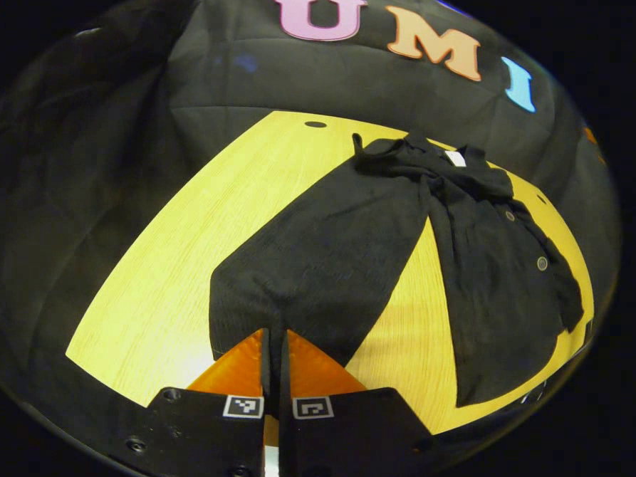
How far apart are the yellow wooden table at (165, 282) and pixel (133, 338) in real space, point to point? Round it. 6 centimetres
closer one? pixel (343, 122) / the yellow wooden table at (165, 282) The yellow wooden table at (165, 282)
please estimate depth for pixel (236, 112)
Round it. 62 centimetres
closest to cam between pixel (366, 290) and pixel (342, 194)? Pixel (366, 290)
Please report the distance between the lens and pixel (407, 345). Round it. 14 centimetres
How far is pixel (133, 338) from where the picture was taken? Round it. 10 centimetres
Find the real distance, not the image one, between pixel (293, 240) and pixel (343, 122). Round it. 48 centimetres
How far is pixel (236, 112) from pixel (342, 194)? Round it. 64 centimetres
